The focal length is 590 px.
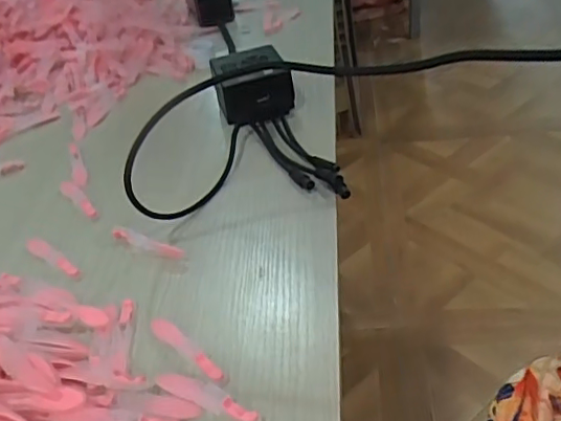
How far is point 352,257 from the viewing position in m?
1.476

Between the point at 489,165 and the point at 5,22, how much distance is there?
1269mm

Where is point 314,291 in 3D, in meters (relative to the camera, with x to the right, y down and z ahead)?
(0.025, 0.059, 0.428)

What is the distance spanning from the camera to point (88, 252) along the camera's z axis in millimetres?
494

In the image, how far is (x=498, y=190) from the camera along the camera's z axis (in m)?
1.603

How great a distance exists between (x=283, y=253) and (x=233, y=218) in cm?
6.2

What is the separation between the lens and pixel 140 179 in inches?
27.14

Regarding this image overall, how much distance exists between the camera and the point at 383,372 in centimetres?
120.3

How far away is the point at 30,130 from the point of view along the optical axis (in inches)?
27.06

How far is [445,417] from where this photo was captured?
3.685ft

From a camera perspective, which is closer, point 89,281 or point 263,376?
point 263,376

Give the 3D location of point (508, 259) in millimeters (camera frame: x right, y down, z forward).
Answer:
(547, 117, 1424)

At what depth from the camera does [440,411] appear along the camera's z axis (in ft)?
3.725

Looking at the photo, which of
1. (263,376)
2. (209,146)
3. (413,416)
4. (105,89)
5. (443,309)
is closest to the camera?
(263,376)

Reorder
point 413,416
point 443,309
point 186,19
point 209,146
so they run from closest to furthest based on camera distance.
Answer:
point 209,146
point 186,19
point 413,416
point 443,309

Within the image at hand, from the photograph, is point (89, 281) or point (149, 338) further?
point (89, 281)

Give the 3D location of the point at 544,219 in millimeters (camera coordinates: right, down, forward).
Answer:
(677, 23, 1519)

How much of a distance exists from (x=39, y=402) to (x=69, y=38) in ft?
2.047

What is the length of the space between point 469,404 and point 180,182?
76.6 centimetres

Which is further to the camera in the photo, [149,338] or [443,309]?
[443,309]

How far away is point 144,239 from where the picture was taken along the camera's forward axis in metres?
0.489

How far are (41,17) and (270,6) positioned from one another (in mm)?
332

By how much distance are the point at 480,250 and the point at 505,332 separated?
24.0cm
